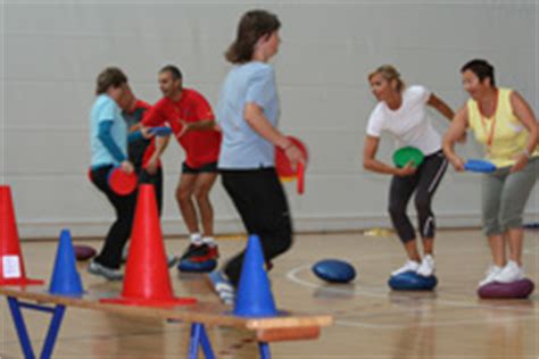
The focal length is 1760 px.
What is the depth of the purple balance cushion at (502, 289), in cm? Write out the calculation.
Opposite edges: (477, 292), (534, 287)
True size: about 36.9 cm
Apparent size = sqrt((534 - 477)^2 + (292 - 287)^2) = 57 px
Distance from the camera = focal length * true size / apparent size = 1760 * 36.9 / 57 = 1139.4 cm
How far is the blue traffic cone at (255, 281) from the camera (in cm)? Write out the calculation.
Opposite edges: (255, 235), (243, 316)
True size: about 26.8 cm
Apparent size = sqrt((255 - 243)^2 + (316 - 235)^2) = 82 px
Distance from the camera = focal length * true size / apparent size = 1760 * 26.8 / 82 = 575.2 cm
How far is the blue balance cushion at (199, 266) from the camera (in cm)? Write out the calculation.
Opposite edges: (177, 265), (216, 266)
True size: about 32.6 cm
Apparent size = sqrt((216 - 177)^2 + (266 - 265)^2) = 39 px
Distance from the camera = focal length * true size / apparent size = 1760 * 32.6 / 39 = 1471.2 cm
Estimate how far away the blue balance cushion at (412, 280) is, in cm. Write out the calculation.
Opposite edges: (387, 280), (437, 280)
True size: about 34.2 cm
Apparent size = 437 - 387 = 50 px
Distance from the camera = focal length * true size / apparent size = 1760 * 34.2 / 50 = 1203.8 cm
